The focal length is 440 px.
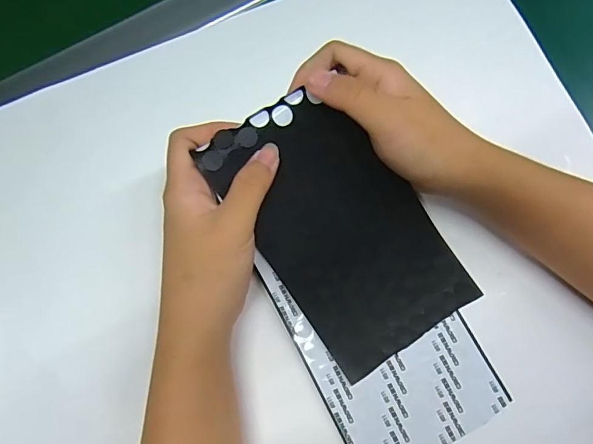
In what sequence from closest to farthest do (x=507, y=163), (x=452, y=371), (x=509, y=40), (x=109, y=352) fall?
(x=507, y=163) → (x=452, y=371) → (x=509, y=40) → (x=109, y=352)

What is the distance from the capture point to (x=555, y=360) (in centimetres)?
26.0

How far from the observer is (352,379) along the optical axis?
0.881 ft

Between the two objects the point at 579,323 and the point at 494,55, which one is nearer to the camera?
the point at 579,323

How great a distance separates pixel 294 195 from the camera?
269 mm

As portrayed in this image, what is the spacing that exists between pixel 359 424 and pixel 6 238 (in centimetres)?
26.9

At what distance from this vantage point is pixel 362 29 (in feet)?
1.221

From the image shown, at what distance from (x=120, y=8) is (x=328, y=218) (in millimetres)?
1069

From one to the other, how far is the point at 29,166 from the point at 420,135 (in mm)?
281

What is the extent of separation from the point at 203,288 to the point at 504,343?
0.186 metres

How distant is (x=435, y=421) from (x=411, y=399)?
1.9 cm

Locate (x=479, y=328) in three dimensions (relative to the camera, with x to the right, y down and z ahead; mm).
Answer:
(115, 67, 270)

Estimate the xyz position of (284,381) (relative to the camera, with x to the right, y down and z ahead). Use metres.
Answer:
(-0.007, 0.099, 0.272)

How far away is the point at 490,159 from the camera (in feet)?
0.776

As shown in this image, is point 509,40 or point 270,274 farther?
point 509,40

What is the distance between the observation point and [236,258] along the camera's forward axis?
0.239 m

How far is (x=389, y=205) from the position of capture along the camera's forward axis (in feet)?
0.893

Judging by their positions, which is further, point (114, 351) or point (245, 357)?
point (114, 351)

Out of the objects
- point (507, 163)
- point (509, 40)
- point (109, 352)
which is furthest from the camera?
point (109, 352)

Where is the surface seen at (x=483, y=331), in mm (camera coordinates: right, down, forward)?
(118, 69, 269)

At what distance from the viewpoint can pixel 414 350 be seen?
27.0 cm

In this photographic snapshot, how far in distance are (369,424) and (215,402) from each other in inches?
3.68

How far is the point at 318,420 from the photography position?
0.265 metres
